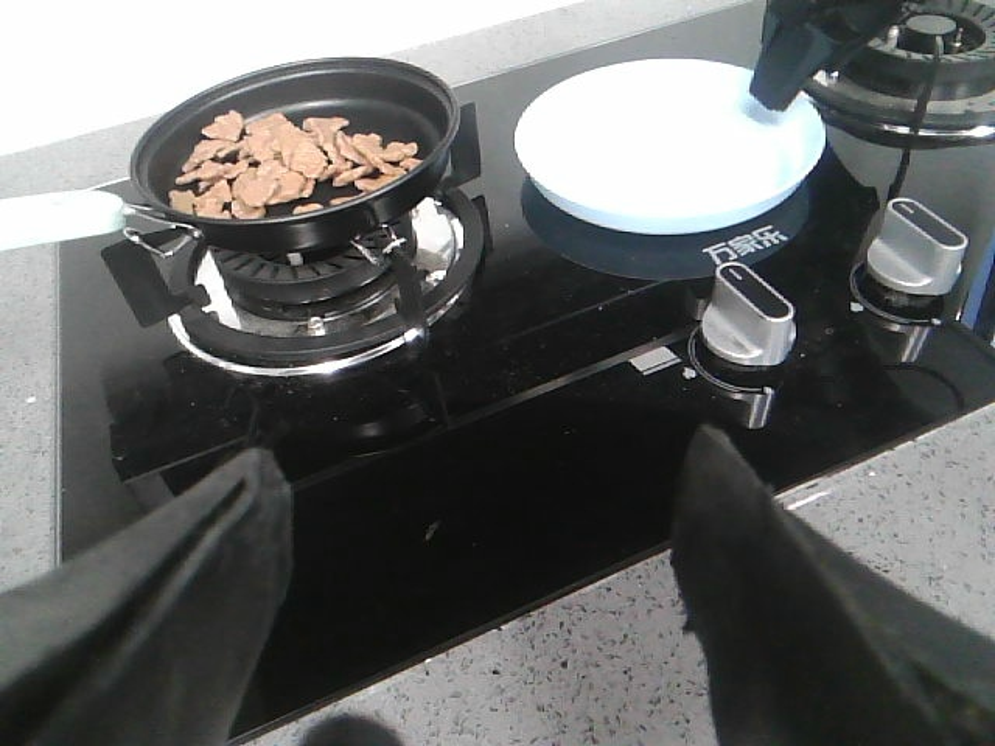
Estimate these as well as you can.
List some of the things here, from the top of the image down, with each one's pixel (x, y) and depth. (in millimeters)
black frying pan: [397, 100], 435 mm
brown food piece: [275, 120], 440 mm
brown food piece: [229, 126], 431 mm
brown food piece: [344, 145], 393 mm
brown food piece: [207, 149], 414 mm
brown food piece: [307, 157], 388 mm
brown food piece: [350, 176], 382 mm
brown food piece: [291, 185], 376 mm
brown food piece: [249, 188], 375 mm
brown food piece: [184, 201], 383 mm
brown food piece: [240, 209], 373 mm
black gas stove: [485, 412], 353 mm

